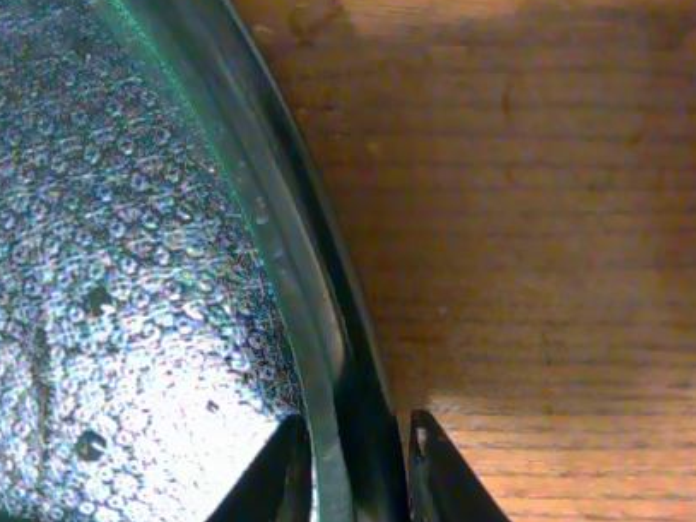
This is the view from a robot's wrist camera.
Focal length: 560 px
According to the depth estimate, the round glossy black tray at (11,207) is 9.7 cm from the camera.
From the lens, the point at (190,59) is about 8.5 cm away.
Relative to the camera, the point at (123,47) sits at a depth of 9.0 cm.
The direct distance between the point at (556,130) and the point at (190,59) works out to 6.2 cm.
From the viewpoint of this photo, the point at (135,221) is 9.7 cm away.
